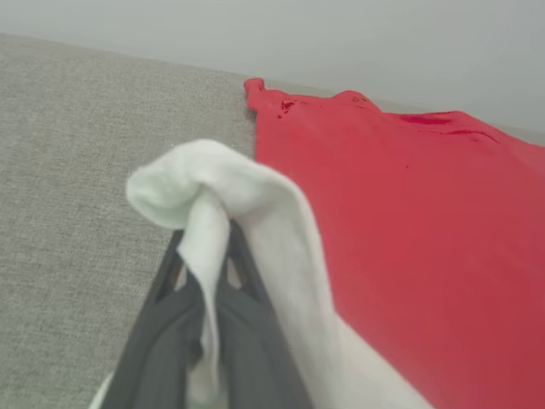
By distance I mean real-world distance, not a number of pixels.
Q: Please estimate how far point 422,267 lies from point 399,214.
A: 3.7 cm
Q: Which one's nearer, point 399,214 or point 71,270?
A: Point 71,270
Q: I want the depth gap: how far behind point 162,209 is point 151,43?
A: 41.0 cm
